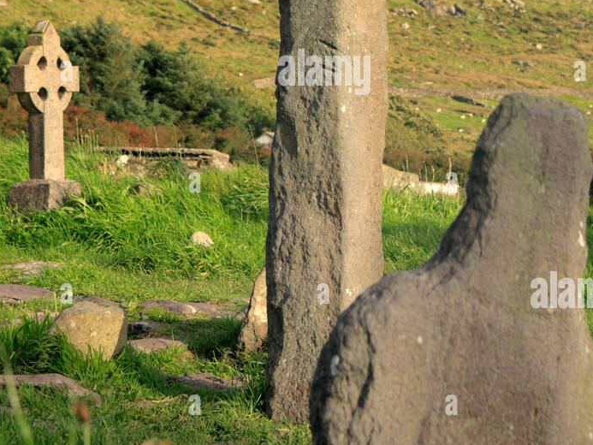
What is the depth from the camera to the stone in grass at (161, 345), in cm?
596.1
